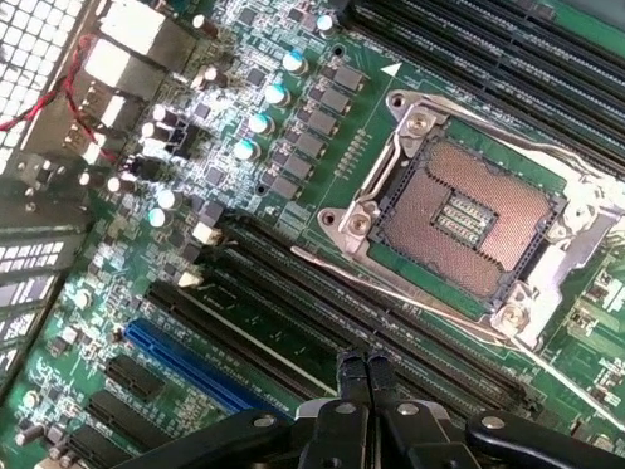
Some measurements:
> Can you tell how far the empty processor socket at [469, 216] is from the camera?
Approx. 0.194 meters
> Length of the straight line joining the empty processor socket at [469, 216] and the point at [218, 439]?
Approx. 0.136 meters
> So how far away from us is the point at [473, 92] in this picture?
Approx. 0.188 meters
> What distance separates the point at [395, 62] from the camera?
Approx. 0.199 meters
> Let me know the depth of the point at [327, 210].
Approx. 0.206 meters
